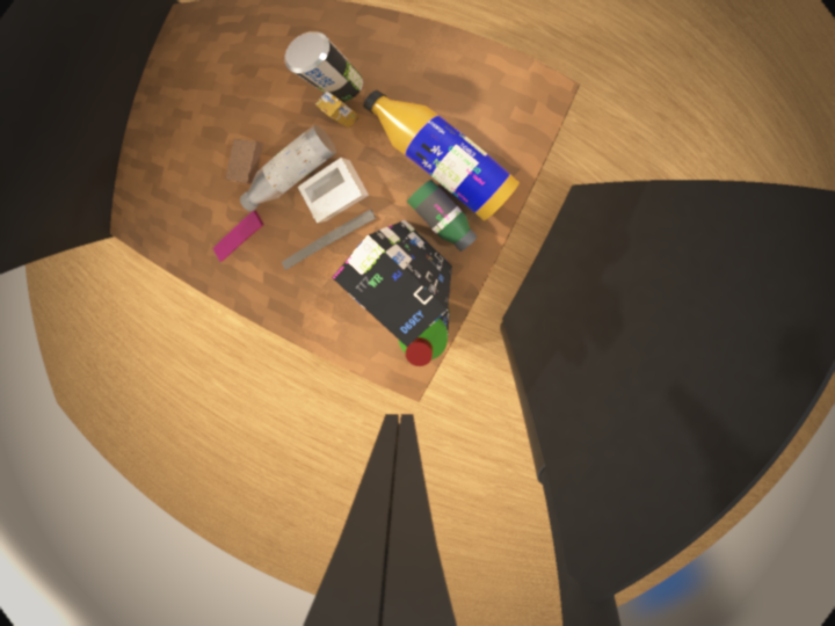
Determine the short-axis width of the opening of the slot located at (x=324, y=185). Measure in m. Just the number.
0.023

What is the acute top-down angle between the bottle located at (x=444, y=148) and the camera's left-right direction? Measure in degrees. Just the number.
40

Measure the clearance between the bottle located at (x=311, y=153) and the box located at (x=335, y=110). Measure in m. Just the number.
0.024

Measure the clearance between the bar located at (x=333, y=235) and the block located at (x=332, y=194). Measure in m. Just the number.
0.017

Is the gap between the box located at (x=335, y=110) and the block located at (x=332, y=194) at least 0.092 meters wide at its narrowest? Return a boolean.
false

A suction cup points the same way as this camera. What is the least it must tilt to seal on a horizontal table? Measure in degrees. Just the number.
22

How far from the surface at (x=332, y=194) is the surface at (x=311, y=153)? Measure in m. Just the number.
0.062

